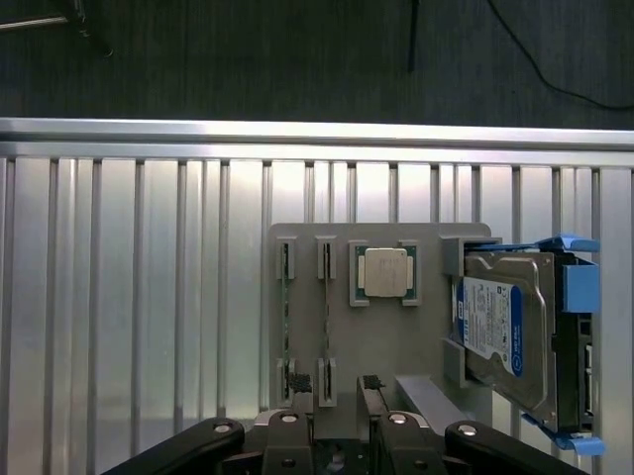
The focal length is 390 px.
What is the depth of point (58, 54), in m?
1.213
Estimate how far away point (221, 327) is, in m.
0.362
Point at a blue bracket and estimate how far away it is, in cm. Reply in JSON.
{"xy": [584, 445], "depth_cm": 20.4}
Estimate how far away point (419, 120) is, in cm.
125.7
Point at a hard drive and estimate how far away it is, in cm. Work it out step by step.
Position in the image: (525, 345)
Opposite edges: (522, 253), (523, 410)
Apparent span = sqrt((523 - 522)^2 + (410 - 253)^2) = 157 px
Physical span ≈ 9.9 cm
Depth = focal length * physical span / apparent span = 390 * 9.9 / 157 = 24.6 cm
